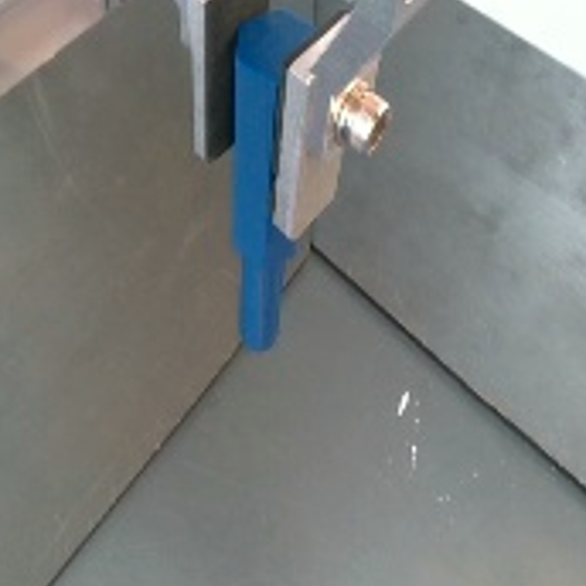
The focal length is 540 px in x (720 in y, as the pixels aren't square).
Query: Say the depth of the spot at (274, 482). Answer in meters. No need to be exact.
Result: 0.39 m from the camera.
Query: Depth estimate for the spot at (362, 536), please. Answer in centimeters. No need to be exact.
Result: That's 38 cm.
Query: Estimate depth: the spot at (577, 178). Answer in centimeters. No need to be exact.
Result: Somewhere near 38 cm.
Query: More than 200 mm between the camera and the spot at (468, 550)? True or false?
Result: True
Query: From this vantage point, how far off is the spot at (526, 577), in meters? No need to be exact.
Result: Maybe 0.37 m.
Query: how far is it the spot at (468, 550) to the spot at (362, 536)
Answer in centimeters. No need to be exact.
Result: Approximately 7 cm.
